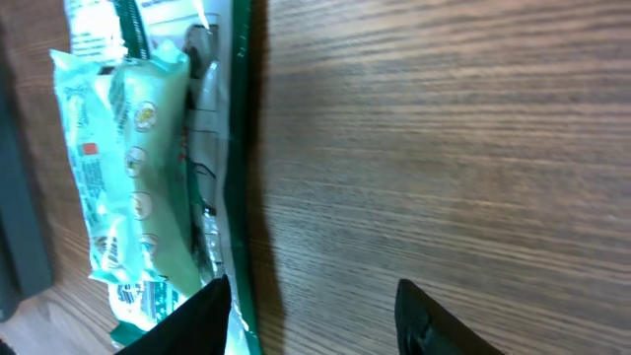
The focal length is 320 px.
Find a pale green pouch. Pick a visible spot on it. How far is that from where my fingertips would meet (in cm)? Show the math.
Where the fingertips would meet: at (311, 294), depth ≈ 9.5 cm
Pale green pouch: at (121, 107), depth ≈ 13.2 cm
Ahead = object depth - fingertip depth = 13.2 - 9.5 = 3.7 cm
Right of the fingertips ≈ -7.9 cm
Down from the fingertips ≈ -6.3 cm
Straight-line distance = √(ahead² + right² + down²) = √(3.7² + (-7.9)² + (-6.3)²) = 10.8 cm
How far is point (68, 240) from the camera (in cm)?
29.7
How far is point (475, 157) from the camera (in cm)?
10.2
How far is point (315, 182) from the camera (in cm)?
13.7
